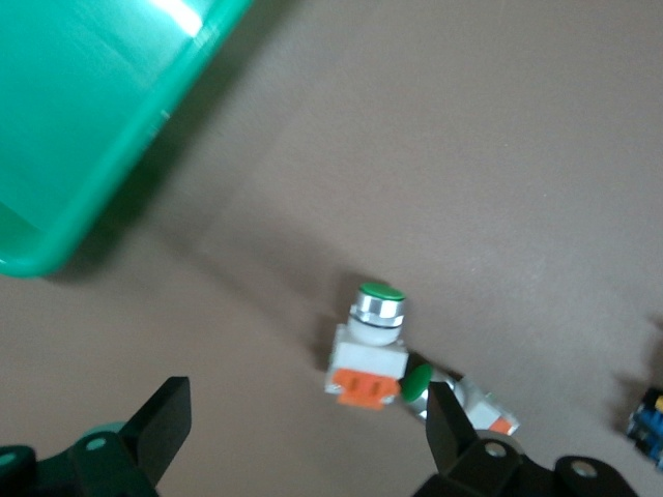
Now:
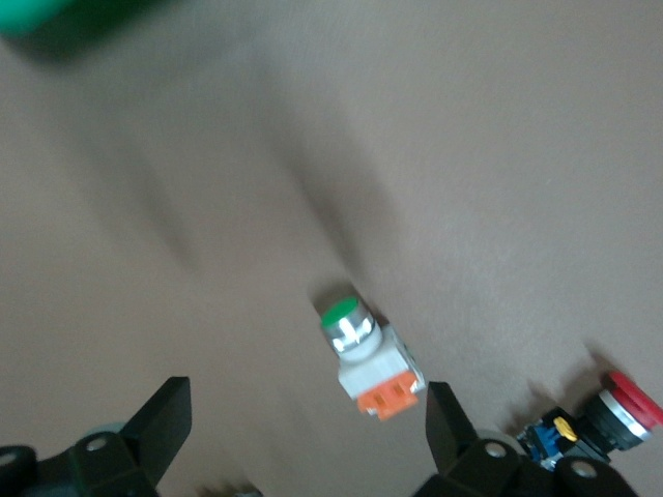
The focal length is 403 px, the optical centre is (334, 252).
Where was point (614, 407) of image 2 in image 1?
out of view
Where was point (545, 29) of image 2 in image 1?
[482, 80]
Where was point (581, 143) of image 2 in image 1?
[557, 153]
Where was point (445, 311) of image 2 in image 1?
[506, 343]
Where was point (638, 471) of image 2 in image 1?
out of view
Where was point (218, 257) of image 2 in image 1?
[286, 382]
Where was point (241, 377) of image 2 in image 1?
[350, 478]
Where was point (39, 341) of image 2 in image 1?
out of view
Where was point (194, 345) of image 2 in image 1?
[296, 467]
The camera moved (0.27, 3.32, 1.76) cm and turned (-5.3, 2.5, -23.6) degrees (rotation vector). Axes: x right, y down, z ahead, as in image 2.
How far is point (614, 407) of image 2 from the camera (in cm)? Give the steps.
Same point in image 1: out of view, so can't triangulate
Depth ~ 22.6 cm
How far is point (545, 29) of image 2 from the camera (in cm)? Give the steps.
Same point in image 1: (482, 80)
Lens distortion: small
Without the rotation = (482, 80) rotated by (5.3, -2.5, 23.6) degrees = (532, 112)
Shift in y = 112 - 29 = 83 px
Pixels from centre = 112 - 252 = -140 px
Depth = (focal length * move down - pixels from centre * move ahead) / shift = (403 * 3.32 - (-140) * 1.76) / 83 = (1337.96 - (-246.4)) / 83 = 1584.36 / 83 = 19.1 cm
